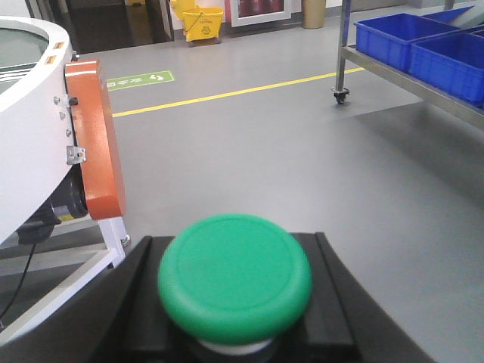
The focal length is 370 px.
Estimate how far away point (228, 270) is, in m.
0.084
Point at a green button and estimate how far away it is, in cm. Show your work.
Pixel: (234, 276)
Edges: (158, 279), (310, 279)
Apparent size = 310 − 158 = 152 px
Actual size ≈ 3.3 cm
Distance from the camera = focal length × actual size / apparent size = 370 × 3.3 / 152 = 8.0 cm
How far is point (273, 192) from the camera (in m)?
1.778
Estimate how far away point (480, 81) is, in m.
1.451
